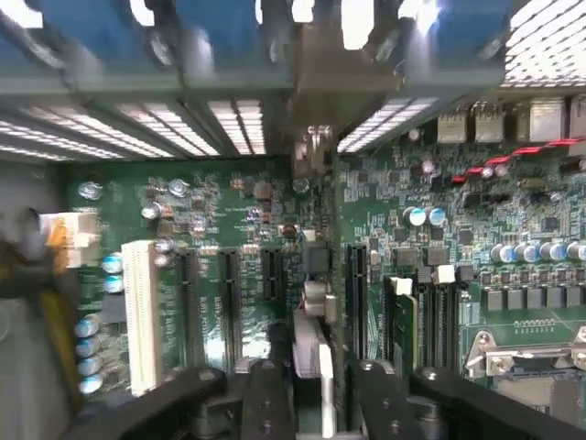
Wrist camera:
The gpu @ (313,331) vs pixel (228,61), which is nearer the lens?
Pixel (228,61)
How far does the camera sit from pixel (187,249)? I need it in centimetres.
17.4 centimetres
whats closer to the camera pixel (320,264) or pixel (200,177)
Pixel (320,264)
Measure the straight-line distance from the gpu @ (313,331) to pixel (187,249). I need it in centimetres.
7.8 centimetres
what is distance between pixel (573,368) and pixel (90,168)
I need it in centimetres.
26.6 centimetres
